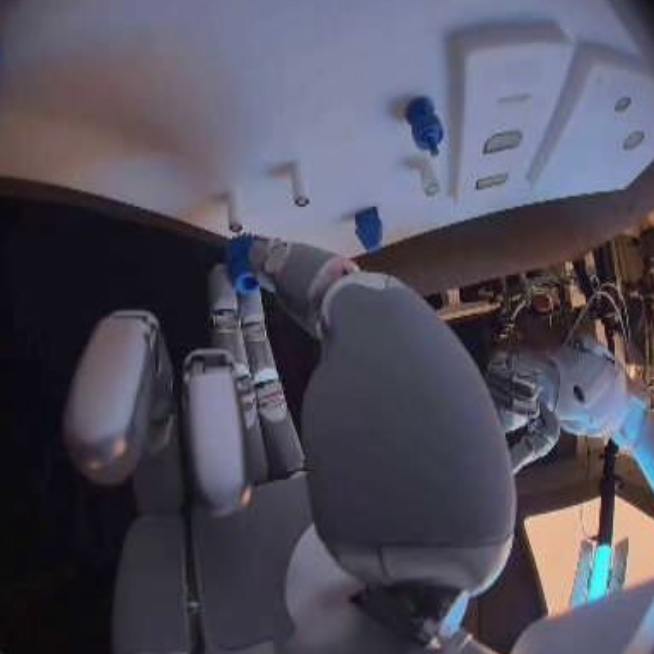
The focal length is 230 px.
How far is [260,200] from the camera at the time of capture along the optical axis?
13.3 centimetres

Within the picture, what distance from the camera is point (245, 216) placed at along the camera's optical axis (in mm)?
143

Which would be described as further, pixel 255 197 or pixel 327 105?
pixel 255 197

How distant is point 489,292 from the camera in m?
1.317

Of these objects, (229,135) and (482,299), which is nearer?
(229,135)

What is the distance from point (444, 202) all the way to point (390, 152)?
0.081 meters

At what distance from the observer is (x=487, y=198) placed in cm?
15.4

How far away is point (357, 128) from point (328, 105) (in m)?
0.020

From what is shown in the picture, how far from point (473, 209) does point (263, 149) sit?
17.8cm

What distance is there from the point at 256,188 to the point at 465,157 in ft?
0.403

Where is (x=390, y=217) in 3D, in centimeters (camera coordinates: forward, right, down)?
(18.3, 5.4, -7.4)

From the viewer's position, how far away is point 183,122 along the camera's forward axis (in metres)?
0.068

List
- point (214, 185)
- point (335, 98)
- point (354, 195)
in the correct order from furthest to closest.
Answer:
1. point (354, 195)
2. point (214, 185)
3. point (335, 98)

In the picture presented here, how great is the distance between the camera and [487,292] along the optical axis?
1325 mm

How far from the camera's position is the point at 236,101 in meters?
0.069

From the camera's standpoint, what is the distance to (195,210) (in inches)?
4.80

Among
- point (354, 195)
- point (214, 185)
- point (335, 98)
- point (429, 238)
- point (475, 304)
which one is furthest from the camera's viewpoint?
point (475, 304)

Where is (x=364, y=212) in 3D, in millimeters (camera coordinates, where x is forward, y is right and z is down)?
(168, 29, -70)

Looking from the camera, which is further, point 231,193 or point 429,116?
point 231,193

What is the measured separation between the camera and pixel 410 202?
0.164 metres

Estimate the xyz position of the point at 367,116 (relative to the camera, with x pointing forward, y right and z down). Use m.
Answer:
(0.090, 0.020, -0.078)

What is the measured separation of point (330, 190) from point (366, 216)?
39 millimetres

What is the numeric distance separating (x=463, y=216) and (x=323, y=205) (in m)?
0.137
